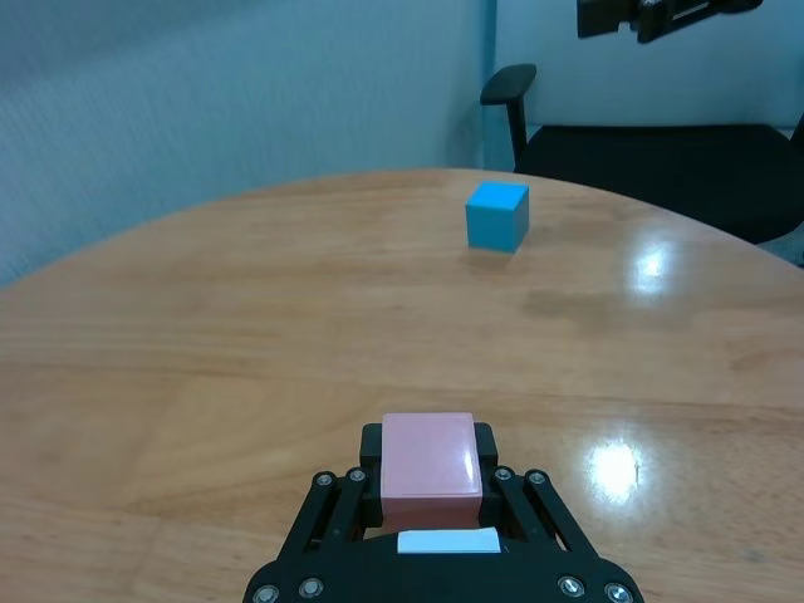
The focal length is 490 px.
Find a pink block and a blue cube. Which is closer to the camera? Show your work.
Pink block: pixel (431, 489), depth ≈ 14.0 cm
Blue cube: pixel (498, 212), depth ≈ 28.4 cm
Depths: 14.0 < 28.4
Answer: pink block
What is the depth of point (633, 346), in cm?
22.6
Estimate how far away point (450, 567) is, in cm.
9.9
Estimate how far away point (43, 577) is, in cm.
18.7
